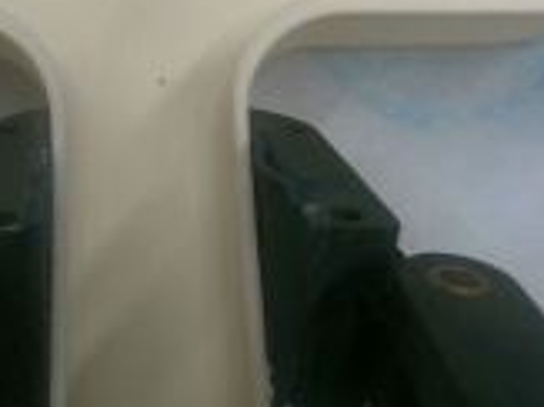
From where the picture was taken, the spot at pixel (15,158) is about 8 cm away.
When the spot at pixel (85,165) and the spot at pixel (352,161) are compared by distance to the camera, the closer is the spot at pixel (85,165).
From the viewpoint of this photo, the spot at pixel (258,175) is 9 cm away.
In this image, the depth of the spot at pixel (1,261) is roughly 7 cm.
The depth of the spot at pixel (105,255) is 10 cm.
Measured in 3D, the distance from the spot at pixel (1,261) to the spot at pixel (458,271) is 4 cm.
